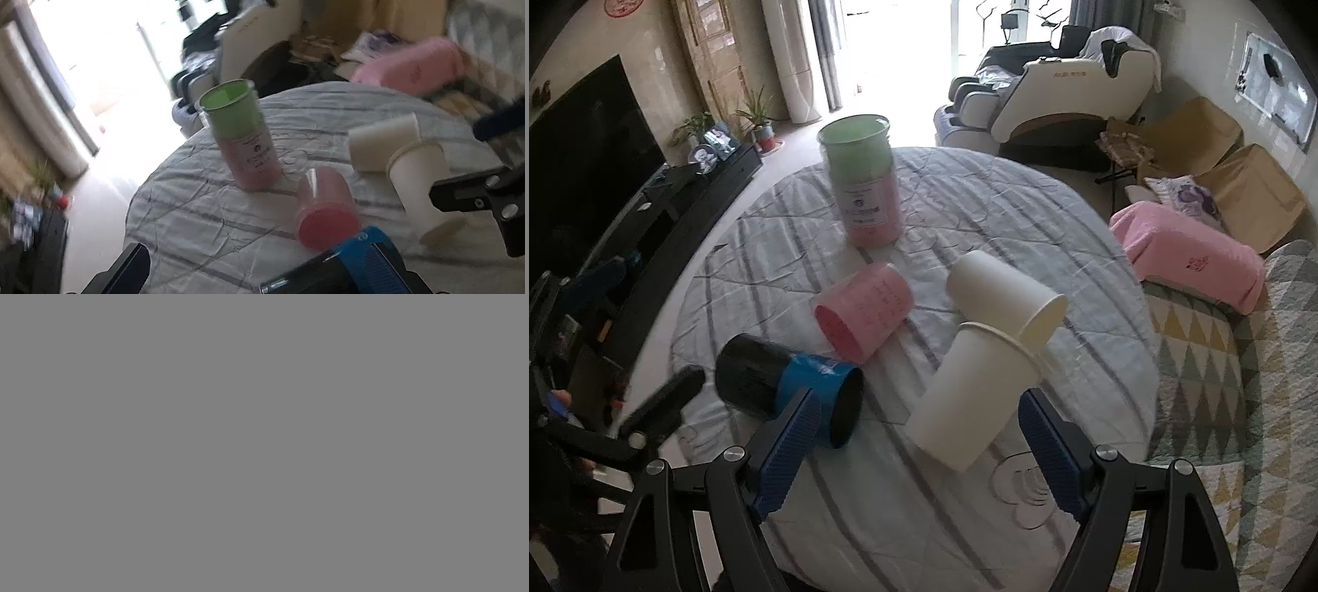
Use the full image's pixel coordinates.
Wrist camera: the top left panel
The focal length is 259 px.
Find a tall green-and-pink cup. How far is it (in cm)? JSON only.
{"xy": [239, 137], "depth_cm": 28.4}
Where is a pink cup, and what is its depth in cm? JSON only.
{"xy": [325, 212], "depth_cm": 22.1}
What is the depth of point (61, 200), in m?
1.75
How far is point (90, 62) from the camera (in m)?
2.47
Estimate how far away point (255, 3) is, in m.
1.73
